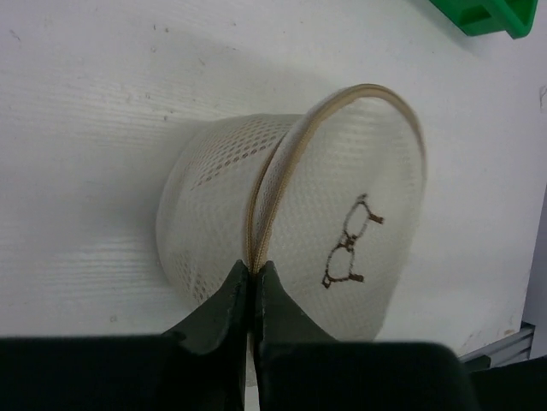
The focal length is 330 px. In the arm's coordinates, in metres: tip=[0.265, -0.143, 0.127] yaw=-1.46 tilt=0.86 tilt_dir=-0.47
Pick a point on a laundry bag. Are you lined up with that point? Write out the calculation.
Laundry bag: pixel (270, 205)
Where the gripper would land if lowered straight down: (179, 219)
Offset right in the image ≈ -0.002 m
Offset up in the image ≈ 0.027 m
Image right, in the arm's axes = (cos(yaw), sin(yaw)) = (cos(-1.46), sin(-1.46)) = (0.111, -0.994)
Image up, in the arm's axes = (-sin(yaw), cos(yaw)) = (0.994, 0.111)
Move = offset right × image right + offset up × image up = -0.002 × (0.111, -0.994) + 0.027 × (0.994, 0.111) = (0.027, 0.005) m
Goal = tip + move = (0.265, -0.143) + (0.027, 0.005) = (0.292, -0.138) m
Length of the move = √(0.027² + 0.005²) = 0.027 m
Lined up (within 0.02 m)? 0.027 ≥ 0.02, so no
